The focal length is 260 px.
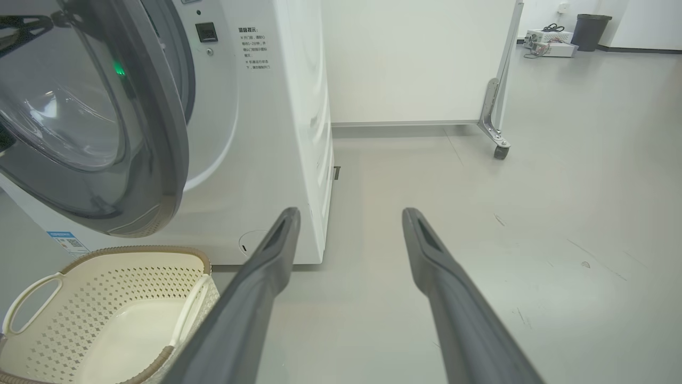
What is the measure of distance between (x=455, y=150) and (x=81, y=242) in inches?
44.31

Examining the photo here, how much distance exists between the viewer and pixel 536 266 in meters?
0.561

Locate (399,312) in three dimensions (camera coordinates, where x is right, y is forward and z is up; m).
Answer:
(0.114, 0.504, -0.195)

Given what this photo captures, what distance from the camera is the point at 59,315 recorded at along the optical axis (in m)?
0.416

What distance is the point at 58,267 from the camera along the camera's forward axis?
24.45 inches

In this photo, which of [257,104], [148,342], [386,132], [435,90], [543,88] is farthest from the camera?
[543,88]

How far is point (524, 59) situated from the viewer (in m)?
2.175

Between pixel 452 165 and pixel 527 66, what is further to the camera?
pixel 527 66

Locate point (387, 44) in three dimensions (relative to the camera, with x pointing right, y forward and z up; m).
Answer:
(0.152, 0.844, 0.552)

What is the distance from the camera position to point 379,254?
24.39 inches

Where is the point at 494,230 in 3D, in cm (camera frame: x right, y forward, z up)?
(39.1, 65.6, -4.4)

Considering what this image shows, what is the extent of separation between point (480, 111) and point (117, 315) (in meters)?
1.233

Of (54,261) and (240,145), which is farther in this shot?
(54,261)

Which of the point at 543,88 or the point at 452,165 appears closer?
the point at 452,165

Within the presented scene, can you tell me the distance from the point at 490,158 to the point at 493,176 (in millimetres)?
125

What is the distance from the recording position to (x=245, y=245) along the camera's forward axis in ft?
1.722

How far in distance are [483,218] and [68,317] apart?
91.2 centimetres

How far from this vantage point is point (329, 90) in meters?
0.940

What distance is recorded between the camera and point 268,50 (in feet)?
0.994

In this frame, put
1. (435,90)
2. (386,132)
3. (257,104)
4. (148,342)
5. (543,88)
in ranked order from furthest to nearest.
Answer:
(543,88) → (386,132) → (435,90) → (148,342) → (257,104)

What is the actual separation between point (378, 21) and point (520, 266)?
0.809m

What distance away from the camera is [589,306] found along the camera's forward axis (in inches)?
18.92

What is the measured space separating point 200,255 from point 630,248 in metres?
0.934
